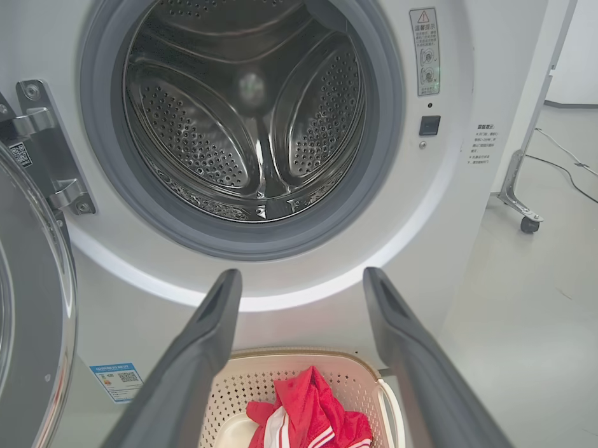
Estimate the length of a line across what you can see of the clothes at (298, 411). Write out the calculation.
Physical size ≈ 16.3 cm
Endpoints: (247, 411), (361, 411)
Apparent size = 361 - 247 = 114 px
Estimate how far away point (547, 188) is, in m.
1.206
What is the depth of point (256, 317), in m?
0.424
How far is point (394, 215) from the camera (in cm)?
38.3
